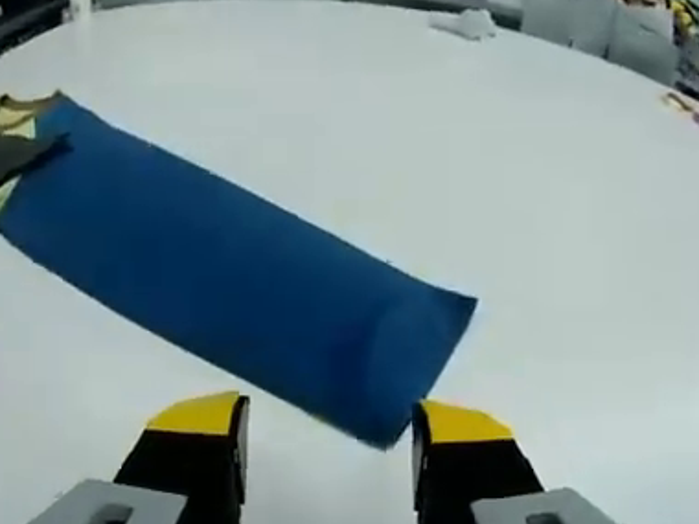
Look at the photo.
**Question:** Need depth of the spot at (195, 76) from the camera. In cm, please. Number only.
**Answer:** 38.6

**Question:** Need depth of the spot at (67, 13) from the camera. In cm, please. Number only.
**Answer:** 152.3

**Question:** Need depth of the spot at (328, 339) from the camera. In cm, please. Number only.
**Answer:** 17.4

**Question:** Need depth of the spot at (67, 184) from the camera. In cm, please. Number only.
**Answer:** 22.9

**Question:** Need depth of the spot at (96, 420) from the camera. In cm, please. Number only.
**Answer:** 12.9

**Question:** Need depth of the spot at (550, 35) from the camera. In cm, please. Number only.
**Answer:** 151.8

